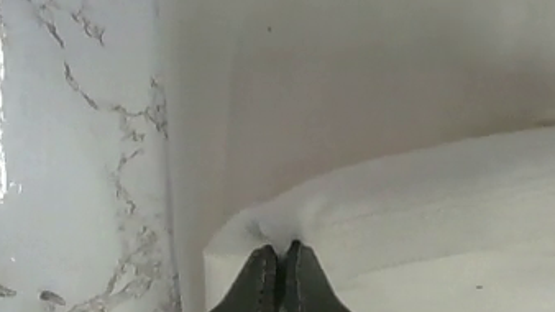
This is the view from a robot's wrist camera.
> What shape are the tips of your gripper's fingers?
They are tapered, narrowing towards their ends.
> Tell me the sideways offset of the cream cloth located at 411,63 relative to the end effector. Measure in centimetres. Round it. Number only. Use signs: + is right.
+4
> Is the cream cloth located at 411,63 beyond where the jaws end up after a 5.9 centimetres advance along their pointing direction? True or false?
True.
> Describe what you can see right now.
The dark tips of my gripper are at a fold of pale, off-white fabric, which lies beside a white surface with brownish-grey, marble-like veins.
